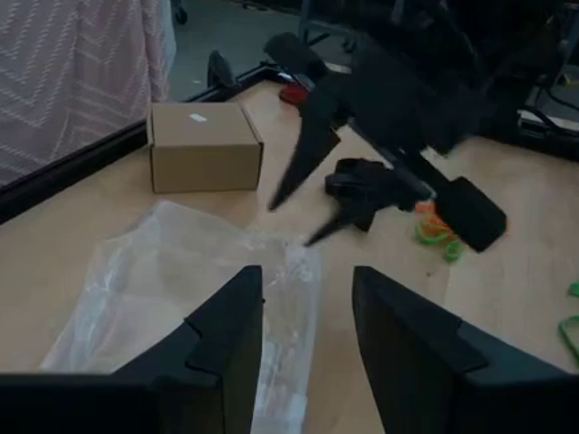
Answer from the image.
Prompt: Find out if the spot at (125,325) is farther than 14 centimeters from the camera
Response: Yes

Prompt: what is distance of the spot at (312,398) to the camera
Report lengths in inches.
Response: 10.0 inches

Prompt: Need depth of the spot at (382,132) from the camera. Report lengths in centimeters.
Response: 25.5 centimeters

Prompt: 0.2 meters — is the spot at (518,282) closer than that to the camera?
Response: No

